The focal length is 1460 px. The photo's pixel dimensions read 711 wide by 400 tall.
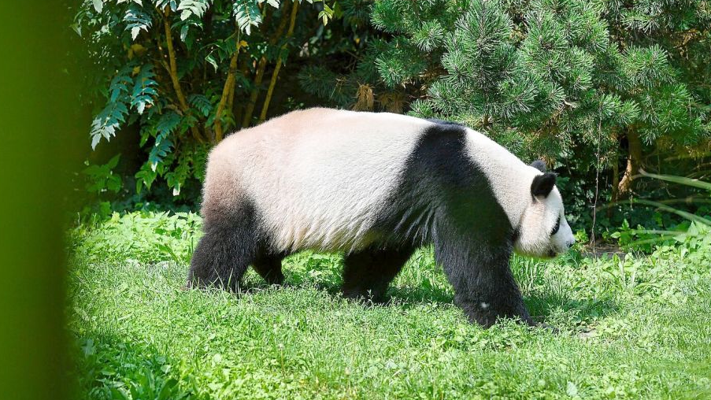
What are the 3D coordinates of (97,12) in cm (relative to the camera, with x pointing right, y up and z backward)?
(-263, 191, -1488)

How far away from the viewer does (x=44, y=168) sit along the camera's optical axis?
1659 mm

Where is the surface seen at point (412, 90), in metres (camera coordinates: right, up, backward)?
(0.67, 1.30, -17.25)

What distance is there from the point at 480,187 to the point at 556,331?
120 centimetres

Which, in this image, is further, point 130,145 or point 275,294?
point 130,145

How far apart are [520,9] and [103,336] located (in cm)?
750

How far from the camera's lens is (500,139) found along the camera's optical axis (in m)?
13.9

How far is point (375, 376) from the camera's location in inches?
305

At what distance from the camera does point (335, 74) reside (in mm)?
18087

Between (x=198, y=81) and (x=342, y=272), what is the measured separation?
6.10 meters

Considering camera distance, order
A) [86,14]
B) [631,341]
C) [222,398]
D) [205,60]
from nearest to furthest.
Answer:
[222,398] → [631,341] → [86,14] → [205,60]

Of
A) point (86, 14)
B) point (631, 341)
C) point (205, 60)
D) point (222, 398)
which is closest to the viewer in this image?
point (222, 398)

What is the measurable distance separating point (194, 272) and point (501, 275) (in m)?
2.45

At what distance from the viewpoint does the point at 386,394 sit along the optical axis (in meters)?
7.35

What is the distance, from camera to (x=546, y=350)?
8.96 meters

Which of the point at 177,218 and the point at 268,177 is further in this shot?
the point at 177,218

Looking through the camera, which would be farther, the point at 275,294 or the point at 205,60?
the point at 205,60

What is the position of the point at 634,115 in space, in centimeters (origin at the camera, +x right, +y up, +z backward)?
(257, 78, -1339)

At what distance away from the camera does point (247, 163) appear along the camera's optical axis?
10984 millimetres

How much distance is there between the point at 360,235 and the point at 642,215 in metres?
8.22

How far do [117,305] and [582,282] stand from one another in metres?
4.64

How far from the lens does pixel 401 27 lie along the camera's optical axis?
1471 centimetres

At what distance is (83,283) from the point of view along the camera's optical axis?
993 centimetres
